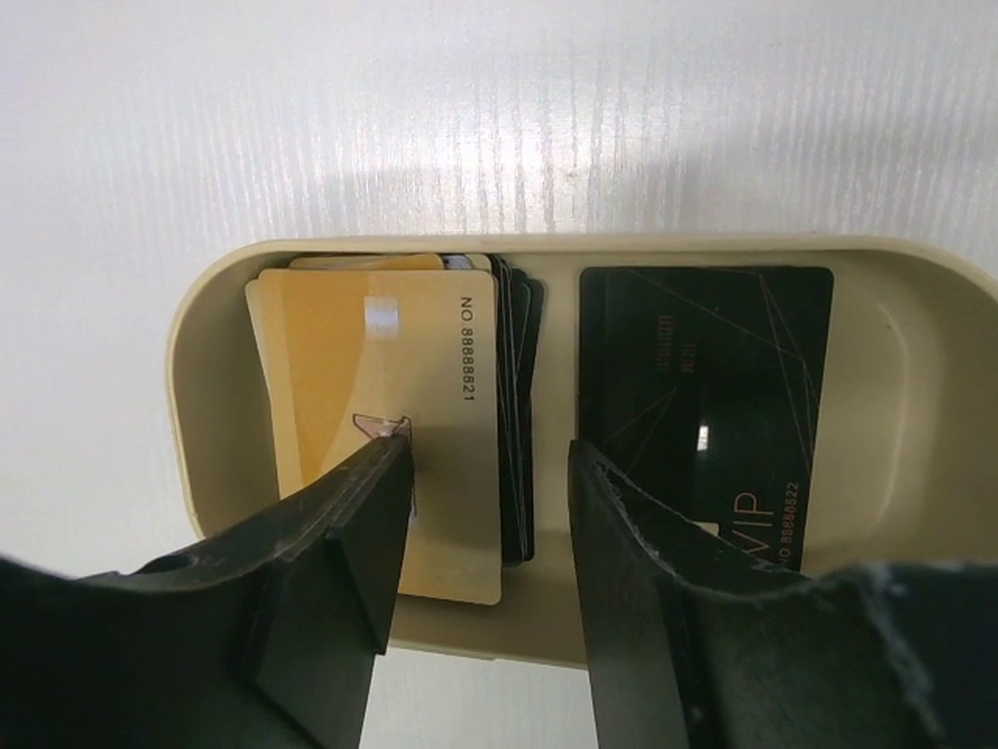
I need the distance between the fingertips and the tan tray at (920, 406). Answer in cm.
about 10.9 centimeters

Side of the gold card at (376, 422) with respect to the end effector: left or right?
left

Relative to the hand, does the black card at (702, 398) fall on the left or right?
right

